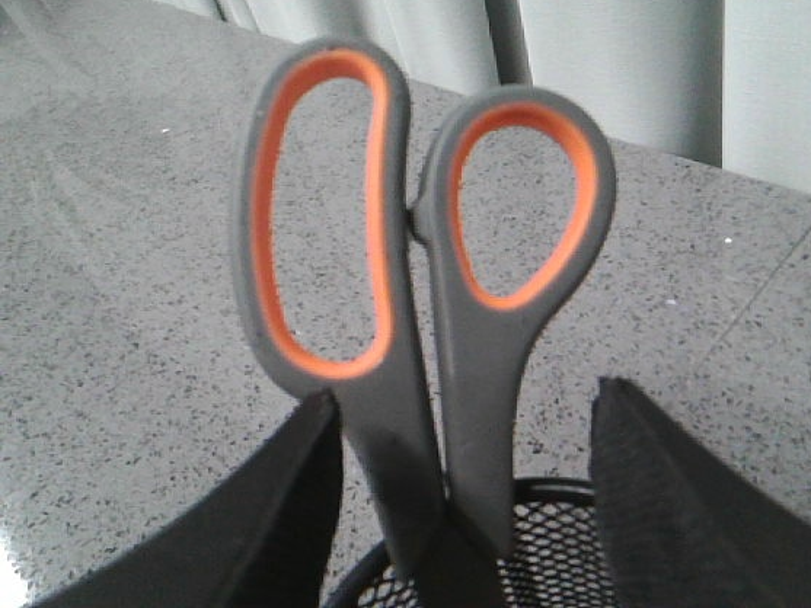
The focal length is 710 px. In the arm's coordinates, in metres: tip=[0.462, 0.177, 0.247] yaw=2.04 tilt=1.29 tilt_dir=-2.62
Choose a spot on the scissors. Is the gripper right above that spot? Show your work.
Scissors: pixel (452, 520)
Going straight down, the gripper lands at: (501, 525)
Offset right in the image ≈ -0.009 m
Offset up in the image ≈ 0.000 m
Image right, in the arm's axes = (cos(yaw), sin(yaw)) = (cos(2.04), sin(2.04)) = (-0.452, 0.892)
Image up, in the arm's axes = (-sin(yaw), cos(yaw)) = (-0.892, -0.452)
Move = offset right × image right + offset up × image up = -0.009 × (-0.452, 0.892) + 0.000 × (-0.892, -0.452) = (0.004, -0.008) m
Target = tip + move = (0.462, 0.177) + (0.004, -0.008) = (0.466, 0.169) m
Length of the move = √(0.004² + (-0.008)²) = 0.009 m
Lined up (within 0.02 m)? 0.009 < 0.02, so yes
